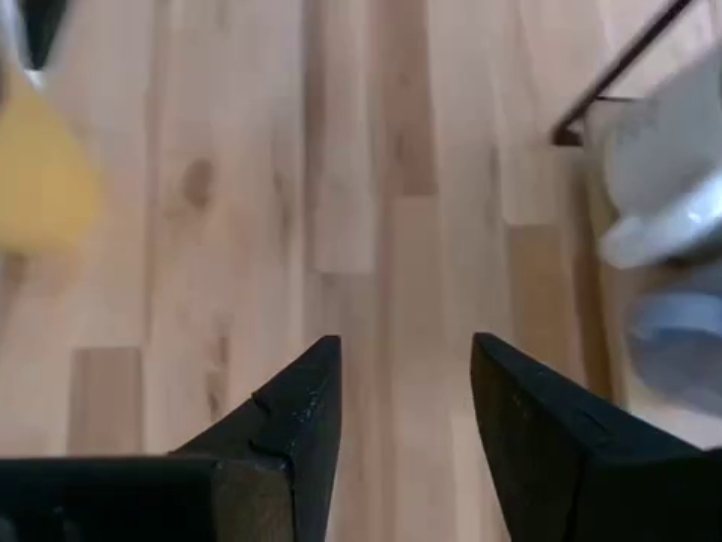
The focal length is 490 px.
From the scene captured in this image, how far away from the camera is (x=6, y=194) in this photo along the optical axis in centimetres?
21.0

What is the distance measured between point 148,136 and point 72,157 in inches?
2.36

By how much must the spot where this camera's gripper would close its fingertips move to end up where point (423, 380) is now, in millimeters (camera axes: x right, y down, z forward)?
(27, 47, 186)

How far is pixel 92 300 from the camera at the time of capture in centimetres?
28.5

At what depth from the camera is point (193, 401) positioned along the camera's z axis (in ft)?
0.92

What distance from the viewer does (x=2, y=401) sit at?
0.885 feet

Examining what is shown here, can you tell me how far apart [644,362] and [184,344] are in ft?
0.83

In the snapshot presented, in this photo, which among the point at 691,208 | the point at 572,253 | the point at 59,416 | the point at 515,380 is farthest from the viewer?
the point at 572,253

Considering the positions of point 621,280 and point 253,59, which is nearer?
point 621,280

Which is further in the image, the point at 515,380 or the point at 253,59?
the point at 253,59

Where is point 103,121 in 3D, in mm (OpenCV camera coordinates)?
(-163, -95, 307)

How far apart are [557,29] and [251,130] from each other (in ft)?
0.77

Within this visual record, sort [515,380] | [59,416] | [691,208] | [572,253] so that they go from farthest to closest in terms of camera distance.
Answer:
[572,253], [59,416], [691,208], [515,380]

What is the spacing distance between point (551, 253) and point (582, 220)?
3.4 centimetres

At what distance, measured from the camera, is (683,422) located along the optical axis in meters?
0.26

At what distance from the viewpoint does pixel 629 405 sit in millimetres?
260

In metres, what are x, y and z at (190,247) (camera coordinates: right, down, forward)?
(-0.104, -0.014, 0.297)

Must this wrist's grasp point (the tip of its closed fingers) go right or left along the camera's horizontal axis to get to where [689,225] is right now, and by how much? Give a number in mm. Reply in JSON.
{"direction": "right", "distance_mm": 123}

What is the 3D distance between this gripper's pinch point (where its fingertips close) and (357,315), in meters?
0.19

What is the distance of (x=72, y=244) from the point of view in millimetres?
290

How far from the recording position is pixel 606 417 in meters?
0.07

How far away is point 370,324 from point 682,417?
178 mm

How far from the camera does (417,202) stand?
0.32 m

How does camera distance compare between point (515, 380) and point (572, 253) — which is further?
point (572, 253)

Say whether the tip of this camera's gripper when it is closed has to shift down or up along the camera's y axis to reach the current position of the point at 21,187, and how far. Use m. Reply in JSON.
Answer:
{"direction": "up", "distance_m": 0.056}

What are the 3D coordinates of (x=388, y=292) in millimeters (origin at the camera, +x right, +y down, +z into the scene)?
(17, 14, 304)

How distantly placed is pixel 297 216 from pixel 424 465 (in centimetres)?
17.0
